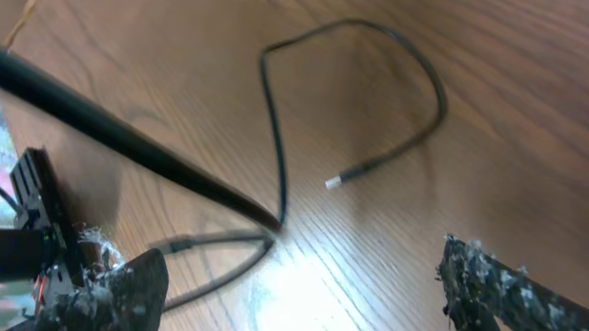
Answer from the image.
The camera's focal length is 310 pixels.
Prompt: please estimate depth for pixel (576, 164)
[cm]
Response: 18.7cm from the camera.

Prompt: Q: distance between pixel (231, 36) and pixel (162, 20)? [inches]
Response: Roughly 5.4in in a straight line.

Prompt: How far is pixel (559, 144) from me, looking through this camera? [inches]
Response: 7.6in.

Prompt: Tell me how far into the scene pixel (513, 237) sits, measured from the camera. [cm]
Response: The depth is 19.5cm.

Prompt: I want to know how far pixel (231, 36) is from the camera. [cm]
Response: Depth: 34.6cm.

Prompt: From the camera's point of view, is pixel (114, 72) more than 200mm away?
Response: yes

